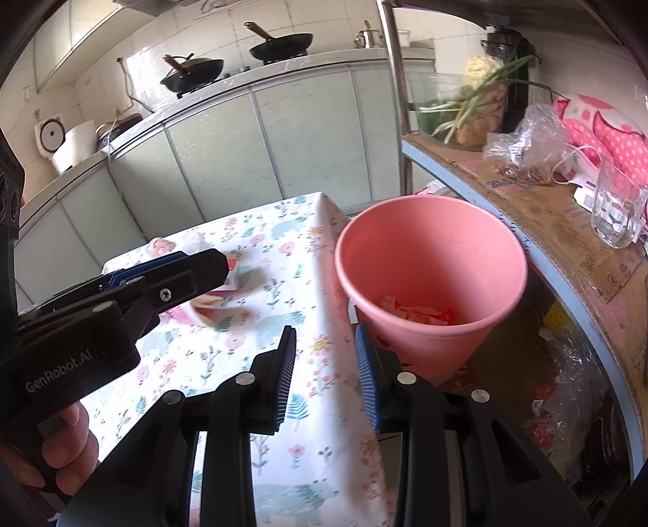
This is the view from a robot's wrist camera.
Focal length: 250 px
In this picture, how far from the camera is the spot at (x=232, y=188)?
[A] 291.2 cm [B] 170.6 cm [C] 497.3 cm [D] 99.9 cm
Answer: D
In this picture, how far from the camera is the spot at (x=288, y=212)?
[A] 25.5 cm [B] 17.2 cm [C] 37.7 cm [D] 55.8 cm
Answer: C
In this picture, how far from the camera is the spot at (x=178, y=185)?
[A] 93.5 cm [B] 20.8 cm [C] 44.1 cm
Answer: A
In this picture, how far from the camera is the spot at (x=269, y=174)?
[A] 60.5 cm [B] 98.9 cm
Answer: B
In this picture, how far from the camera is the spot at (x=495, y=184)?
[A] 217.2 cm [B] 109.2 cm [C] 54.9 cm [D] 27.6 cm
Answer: D
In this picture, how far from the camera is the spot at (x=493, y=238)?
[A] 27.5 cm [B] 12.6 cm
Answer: A
